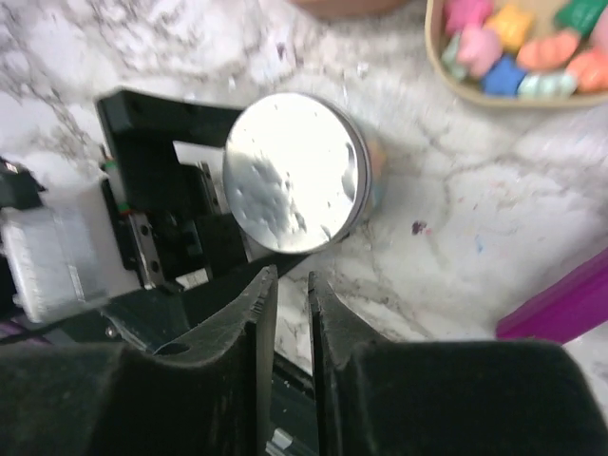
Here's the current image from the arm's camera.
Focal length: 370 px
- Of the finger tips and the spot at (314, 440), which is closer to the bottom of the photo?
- the spot at (314, 440)
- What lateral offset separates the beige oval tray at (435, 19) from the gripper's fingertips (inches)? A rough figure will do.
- right: 3 in
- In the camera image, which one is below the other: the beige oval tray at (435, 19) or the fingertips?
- the fingertips
